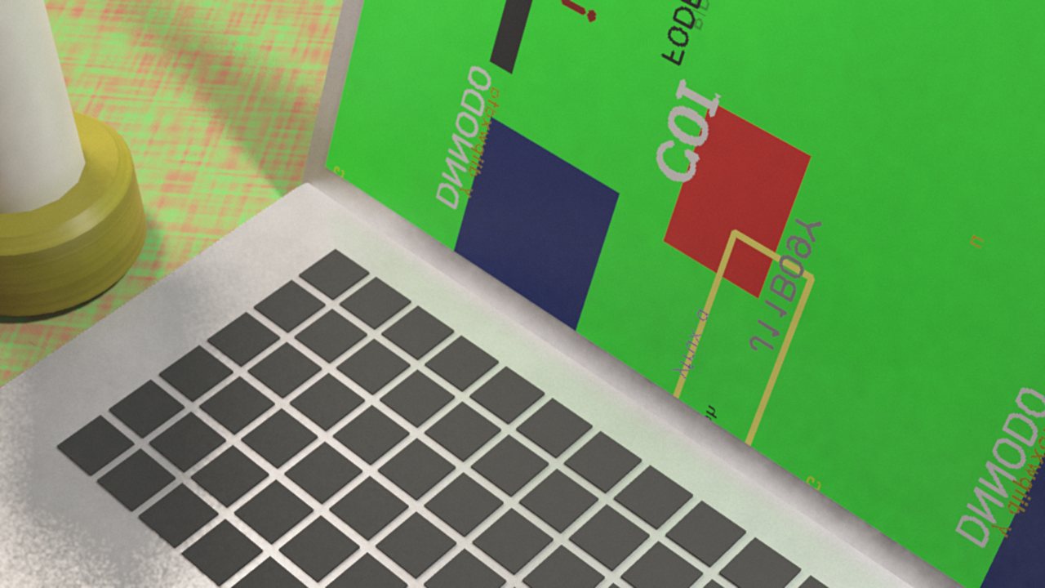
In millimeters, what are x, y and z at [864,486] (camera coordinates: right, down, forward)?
(93, 52, 489)

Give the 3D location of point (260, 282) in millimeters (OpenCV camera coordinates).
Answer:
(-83, -4, 572)

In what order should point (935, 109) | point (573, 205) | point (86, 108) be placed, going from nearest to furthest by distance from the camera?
point (935, 109)
point (573, 205)
point (86, 108)

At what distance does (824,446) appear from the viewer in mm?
495

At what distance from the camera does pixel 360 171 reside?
58.7 centimetres

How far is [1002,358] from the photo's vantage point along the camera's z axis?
455 mm

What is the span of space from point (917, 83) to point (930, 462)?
0.10 metres

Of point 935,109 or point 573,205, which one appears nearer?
point 935,109

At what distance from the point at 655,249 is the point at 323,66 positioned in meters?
0.20

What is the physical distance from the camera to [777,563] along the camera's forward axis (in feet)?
1.61

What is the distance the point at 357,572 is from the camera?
49.2 cm

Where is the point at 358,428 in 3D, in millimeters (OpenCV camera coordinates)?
(-48, 39, 528)

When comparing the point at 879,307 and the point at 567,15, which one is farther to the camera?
the point at 567,15

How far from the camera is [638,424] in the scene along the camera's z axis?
528 millimetres

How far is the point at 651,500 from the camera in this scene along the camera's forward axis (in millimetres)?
508

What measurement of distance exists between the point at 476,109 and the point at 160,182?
13.6 cm

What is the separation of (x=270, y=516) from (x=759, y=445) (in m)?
0.14

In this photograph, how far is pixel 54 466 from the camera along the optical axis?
0.52 meters

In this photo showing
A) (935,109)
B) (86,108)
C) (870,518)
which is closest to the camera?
(935,109)

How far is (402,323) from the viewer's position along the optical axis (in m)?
0.56

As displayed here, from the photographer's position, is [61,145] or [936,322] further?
[61,145]

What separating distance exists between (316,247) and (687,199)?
0.450 feet

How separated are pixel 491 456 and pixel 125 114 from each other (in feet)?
0.72
